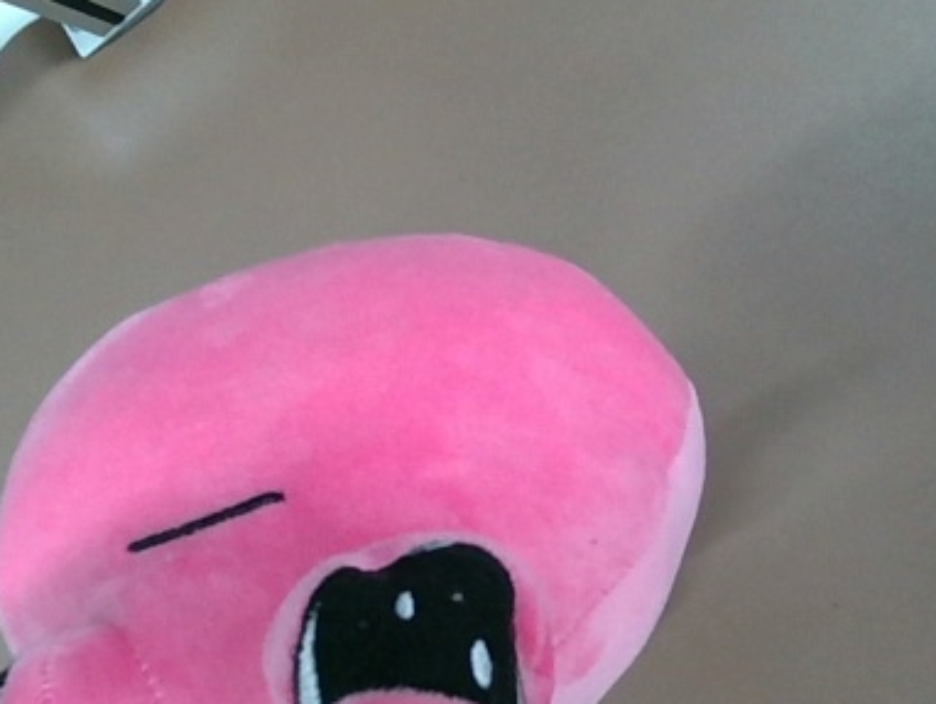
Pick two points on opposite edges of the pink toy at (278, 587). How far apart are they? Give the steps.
Physical span ≈ 14.1 cm
Edge pixels: (5, 493), (598, 698)
Span in pixels = √((598 − 5)² + (698 − 493)²) = 627 px
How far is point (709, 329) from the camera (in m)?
0.553
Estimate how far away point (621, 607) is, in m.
0.201
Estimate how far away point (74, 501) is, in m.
0.206
